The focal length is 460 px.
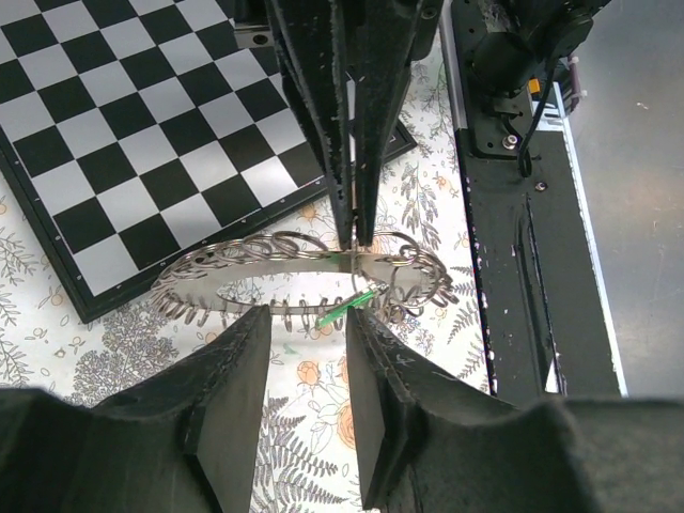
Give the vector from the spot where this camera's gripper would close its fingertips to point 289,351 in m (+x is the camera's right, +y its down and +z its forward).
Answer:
(-0.030, 0.055, 0.216)

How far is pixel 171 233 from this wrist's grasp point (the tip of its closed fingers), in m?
0.238

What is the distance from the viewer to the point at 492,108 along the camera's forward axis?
0.474 meters

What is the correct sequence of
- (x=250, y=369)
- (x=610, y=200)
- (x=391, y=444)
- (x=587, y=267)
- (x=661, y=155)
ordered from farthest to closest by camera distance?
(x=661, y=155) > (x=610, y=200) > (x=587, y=267) > (x=250, y=369) > (x=391, y=444)

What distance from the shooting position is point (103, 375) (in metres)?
0.325

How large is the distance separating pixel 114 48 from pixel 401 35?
0.354 m

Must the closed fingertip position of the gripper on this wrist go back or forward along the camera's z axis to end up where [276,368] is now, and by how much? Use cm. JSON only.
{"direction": "forward", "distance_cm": 20.9}

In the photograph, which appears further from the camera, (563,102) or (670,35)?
(670,35)

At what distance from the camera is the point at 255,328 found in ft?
0.407

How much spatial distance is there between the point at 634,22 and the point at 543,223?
328 mm

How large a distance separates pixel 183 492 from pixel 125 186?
0.338 meters

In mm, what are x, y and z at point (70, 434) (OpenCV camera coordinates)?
(-23, 15, 36)

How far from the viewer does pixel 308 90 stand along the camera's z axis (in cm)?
13.8

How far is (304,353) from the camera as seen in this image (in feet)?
1.203

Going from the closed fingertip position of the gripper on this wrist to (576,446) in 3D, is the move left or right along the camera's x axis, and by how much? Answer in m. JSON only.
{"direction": "right", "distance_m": 0.028}

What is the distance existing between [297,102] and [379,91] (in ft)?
0.181

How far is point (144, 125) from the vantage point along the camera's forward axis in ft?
1.218

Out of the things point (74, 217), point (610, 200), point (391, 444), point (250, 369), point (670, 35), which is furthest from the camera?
point (670, 35)

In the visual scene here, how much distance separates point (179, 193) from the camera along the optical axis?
14.20 inches

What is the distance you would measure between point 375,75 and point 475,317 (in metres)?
0.315

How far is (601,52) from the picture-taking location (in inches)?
21.87

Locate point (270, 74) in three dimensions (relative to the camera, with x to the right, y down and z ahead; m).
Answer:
(-0.065, -0.166, 0.416)

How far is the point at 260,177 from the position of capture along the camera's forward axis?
382mm

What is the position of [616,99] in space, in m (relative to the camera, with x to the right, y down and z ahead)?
(0.307, -0.176, 0.537)

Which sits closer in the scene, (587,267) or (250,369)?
(250,369)

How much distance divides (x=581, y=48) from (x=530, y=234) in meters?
0.261

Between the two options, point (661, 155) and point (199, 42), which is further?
point (661, 155)
